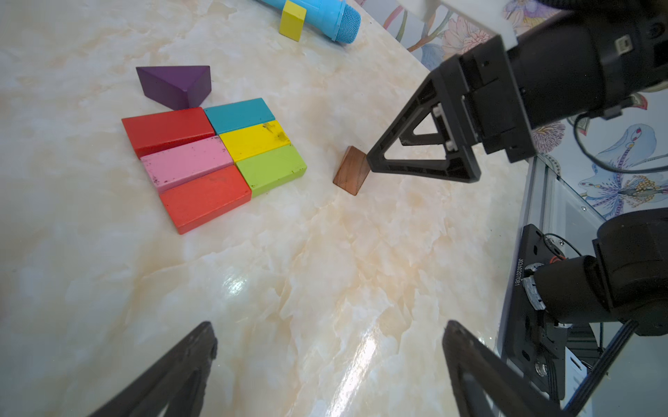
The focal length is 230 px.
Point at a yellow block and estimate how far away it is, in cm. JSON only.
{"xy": [247, 142], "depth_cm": 21.7}
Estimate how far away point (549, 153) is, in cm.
46.6
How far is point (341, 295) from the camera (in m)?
0.204
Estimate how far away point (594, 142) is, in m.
0.420
